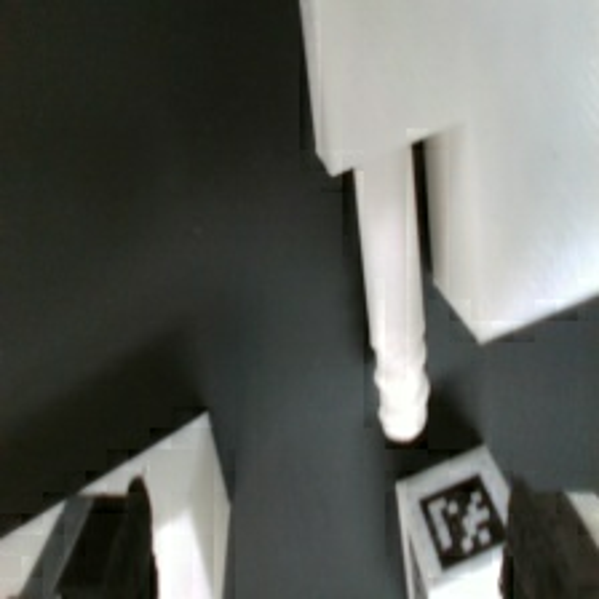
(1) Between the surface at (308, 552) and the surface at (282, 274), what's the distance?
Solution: About 56 millimetres, straight-line.
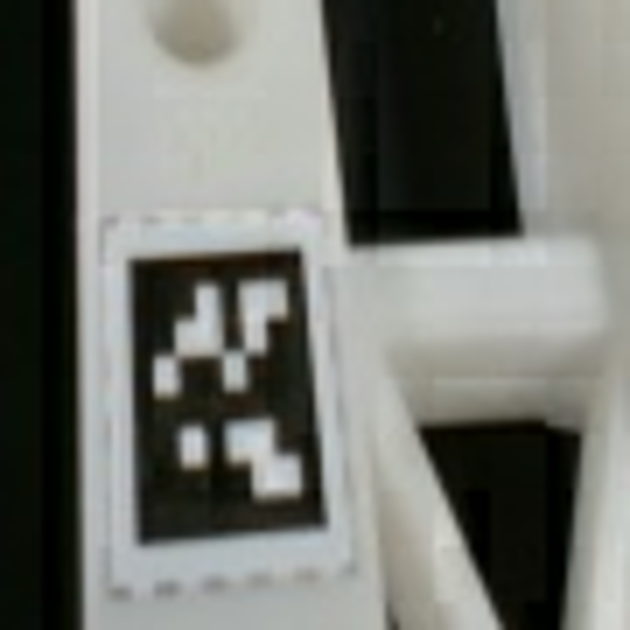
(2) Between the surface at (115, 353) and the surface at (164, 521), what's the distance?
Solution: About 12 millimetres, straight-line.
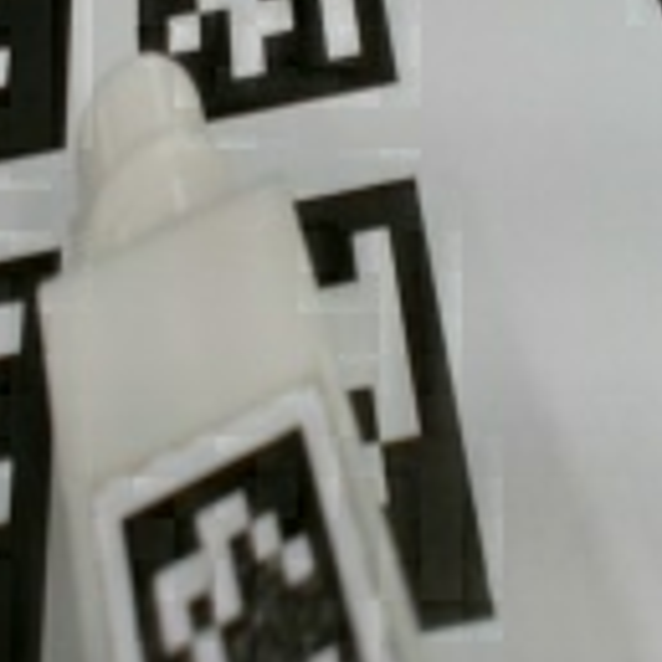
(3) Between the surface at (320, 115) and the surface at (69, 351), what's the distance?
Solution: About 65 millimetres, straight-line.
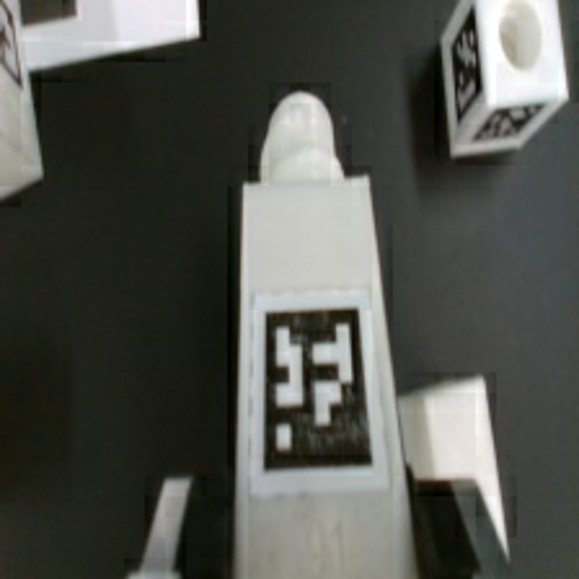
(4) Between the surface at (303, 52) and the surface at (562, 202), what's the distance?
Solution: About 116 millimetres, straight-line.
